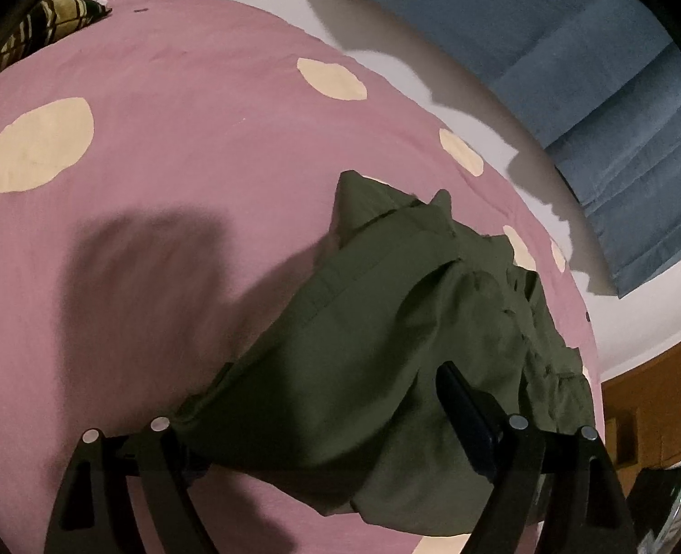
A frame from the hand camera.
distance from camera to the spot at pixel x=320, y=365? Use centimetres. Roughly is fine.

Maybe 11 centimetres.

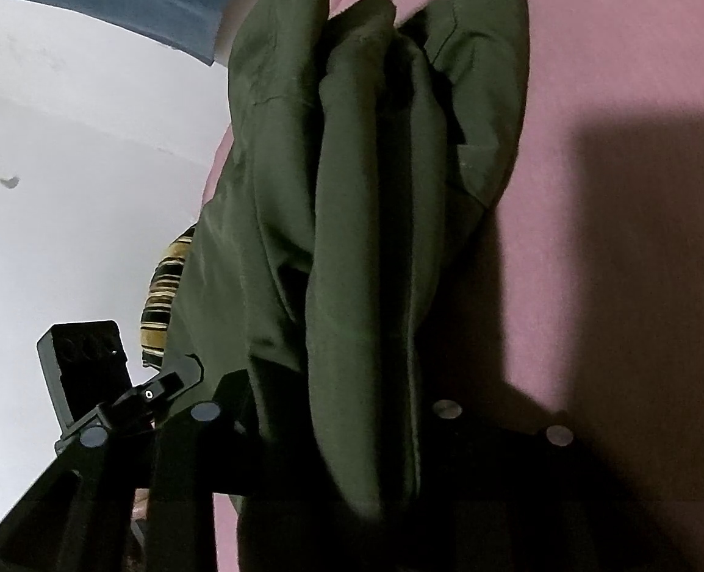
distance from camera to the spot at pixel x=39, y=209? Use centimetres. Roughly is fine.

Maybe 99 centimetres.

